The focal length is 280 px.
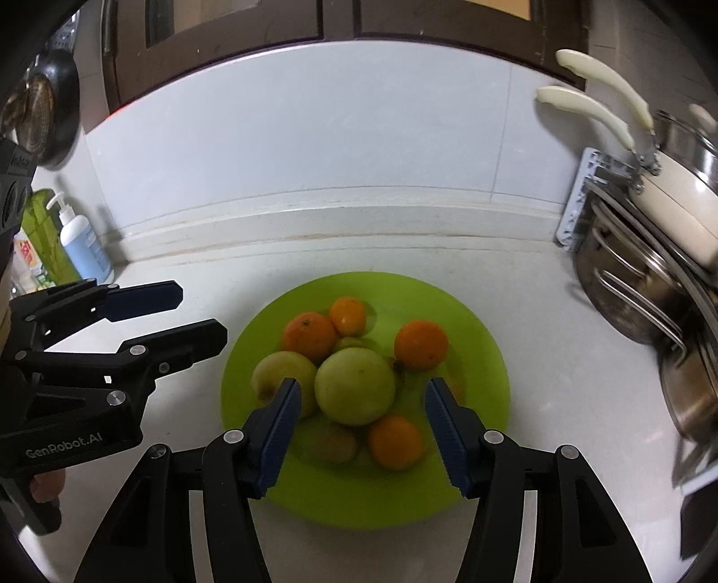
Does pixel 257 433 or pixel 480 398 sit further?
pixel 480 398

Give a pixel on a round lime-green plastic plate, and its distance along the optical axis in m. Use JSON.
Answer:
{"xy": [485, 358], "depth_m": 0.202}

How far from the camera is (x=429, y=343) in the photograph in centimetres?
19.0

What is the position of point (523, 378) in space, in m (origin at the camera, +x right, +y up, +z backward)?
(0.139, -0.061, -0.207)

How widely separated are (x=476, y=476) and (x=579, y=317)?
28.9 cm

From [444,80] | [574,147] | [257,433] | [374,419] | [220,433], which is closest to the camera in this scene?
[257,433]

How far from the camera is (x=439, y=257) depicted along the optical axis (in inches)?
12.59

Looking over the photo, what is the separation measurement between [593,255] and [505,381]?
0.723ft

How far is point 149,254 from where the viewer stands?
13.53 inches

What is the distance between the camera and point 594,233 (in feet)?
0.783

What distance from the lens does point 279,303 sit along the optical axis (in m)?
0.245

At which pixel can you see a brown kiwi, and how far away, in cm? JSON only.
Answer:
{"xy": [335, 443], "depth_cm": 15.6}

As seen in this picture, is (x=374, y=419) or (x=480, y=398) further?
(x=480, y=398)

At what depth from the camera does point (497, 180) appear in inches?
11.94

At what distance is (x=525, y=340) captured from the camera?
0.768 ft

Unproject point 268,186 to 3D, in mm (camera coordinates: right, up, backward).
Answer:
(-118, 153, -307)

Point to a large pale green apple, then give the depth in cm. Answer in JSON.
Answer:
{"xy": [354, 386], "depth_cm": 15.3}

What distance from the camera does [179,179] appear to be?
0.918ft

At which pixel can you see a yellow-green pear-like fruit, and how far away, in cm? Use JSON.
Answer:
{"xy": [278, 369], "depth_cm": 16.3}

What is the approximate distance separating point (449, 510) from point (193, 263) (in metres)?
0.399

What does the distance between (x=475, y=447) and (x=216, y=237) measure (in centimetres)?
38.5
